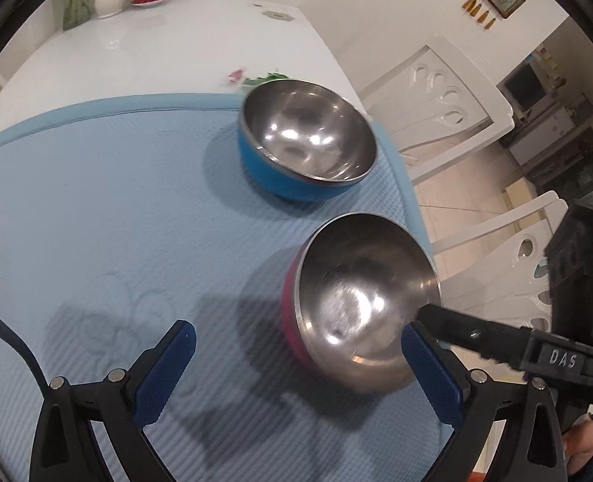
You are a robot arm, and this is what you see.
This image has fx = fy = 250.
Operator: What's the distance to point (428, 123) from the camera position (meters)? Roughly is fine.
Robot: 0.49 m
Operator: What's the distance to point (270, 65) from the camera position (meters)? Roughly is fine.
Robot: 0.32 m
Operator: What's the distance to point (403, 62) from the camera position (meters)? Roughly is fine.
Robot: 0.52 m
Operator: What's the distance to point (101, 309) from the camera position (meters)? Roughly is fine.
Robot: 0.14 m
